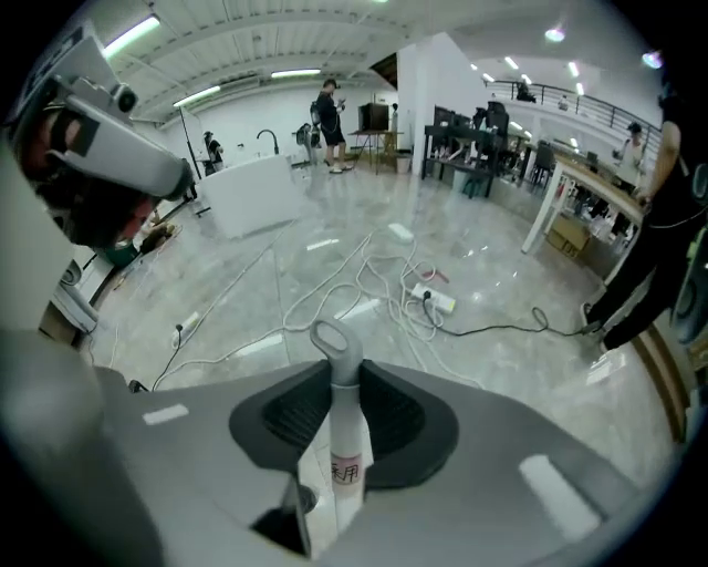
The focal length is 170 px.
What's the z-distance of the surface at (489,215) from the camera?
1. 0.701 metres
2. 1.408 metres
2
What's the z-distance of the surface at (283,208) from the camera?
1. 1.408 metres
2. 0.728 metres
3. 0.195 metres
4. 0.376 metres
1
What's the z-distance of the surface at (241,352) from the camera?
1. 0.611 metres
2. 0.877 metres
1
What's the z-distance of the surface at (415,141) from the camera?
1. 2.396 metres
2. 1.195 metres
1
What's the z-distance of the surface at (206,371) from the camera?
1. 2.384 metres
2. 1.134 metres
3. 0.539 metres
3
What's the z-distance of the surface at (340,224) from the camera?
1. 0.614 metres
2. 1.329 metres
2
